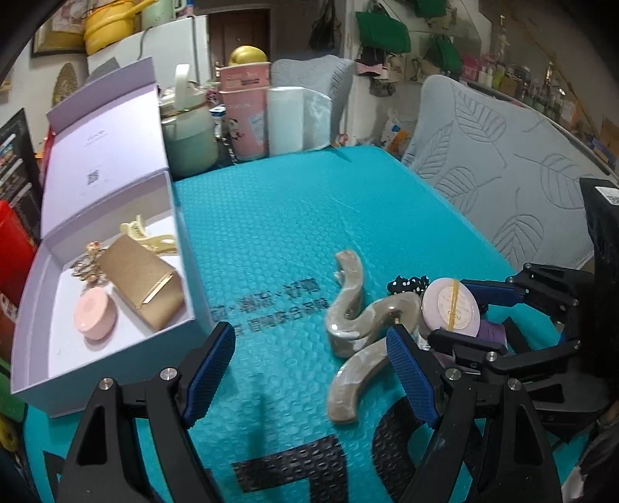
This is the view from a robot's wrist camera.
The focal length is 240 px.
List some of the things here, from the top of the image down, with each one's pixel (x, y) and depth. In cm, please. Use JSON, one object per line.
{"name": "pink round container", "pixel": [251, 76], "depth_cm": 26.9}
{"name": "pink round container", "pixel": [245, 109], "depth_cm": 31.0}
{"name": "gold hair accessory", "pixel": [158, 244], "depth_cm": 21.1}
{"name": "black polka dot scrunchie", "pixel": [418, 285], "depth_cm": 17.1}
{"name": "brown rectangular case", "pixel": [152, 287], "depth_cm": 14.6}

